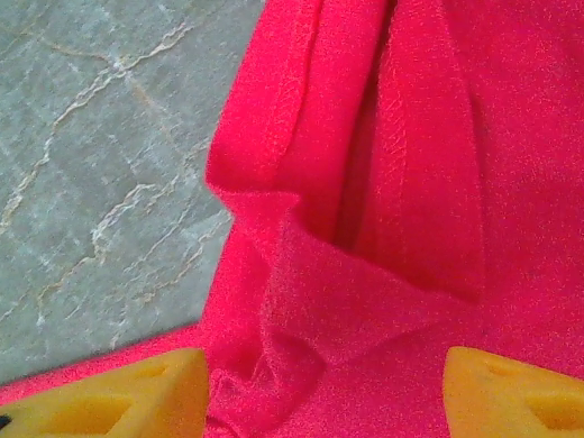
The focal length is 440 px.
**Question:** Looking at this photo, is the point at (72, 201) farther from the camera than the point at (450, 91)?
A: Yes B: No
**Answer:** A

**Question:** Given the point at (118, 317) and the point at (502, 103), return the one closer to the camera.
A: the point at (502, 103) B: the point at (118, 317)
**Answer:** A

**Question:** From the camera, how far is the point at (334, 64)?
A: 3 inches B: 5 inches
**Answer:** B

